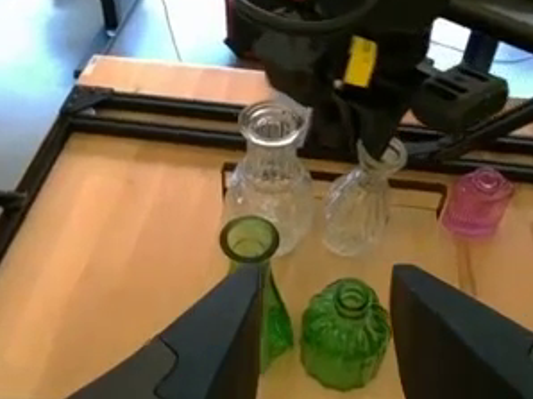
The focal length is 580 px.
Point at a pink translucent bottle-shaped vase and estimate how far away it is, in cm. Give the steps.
Pixel: (482, 188)
Endpoints: (464, 236), (489, 169)
Apparent size = √((489 - 464)² + (236 - 169)²) = 72 px
Real size ≈ 8.5 cm
Depth = focal length · real size / apparent size = 580 · 8.5 / 72 = 68.5 cm
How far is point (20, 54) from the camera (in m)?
2.36
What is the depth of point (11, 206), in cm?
70.0
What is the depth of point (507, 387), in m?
0.06
